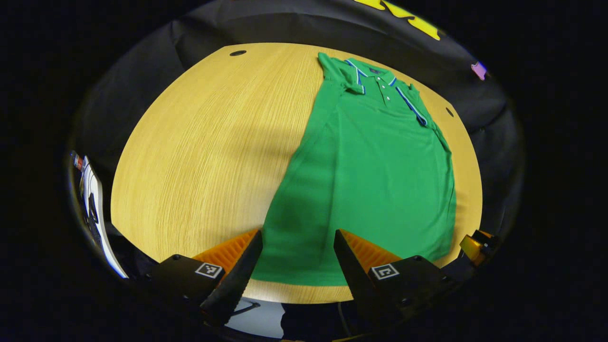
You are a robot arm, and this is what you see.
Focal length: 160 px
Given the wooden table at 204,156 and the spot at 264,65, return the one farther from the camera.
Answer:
My answer is the spot at 264,65.
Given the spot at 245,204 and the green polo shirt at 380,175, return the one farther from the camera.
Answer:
My answer is the green polo shirt at 380,175.
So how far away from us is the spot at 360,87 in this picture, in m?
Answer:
Depth: 0.247 metres.
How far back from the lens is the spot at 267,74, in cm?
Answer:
Somewhere near 24.5 centimetres.
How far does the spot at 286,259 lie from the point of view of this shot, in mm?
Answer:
Around 151 millimetres.
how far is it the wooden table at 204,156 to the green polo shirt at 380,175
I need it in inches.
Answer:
Just about 9.9 inches.
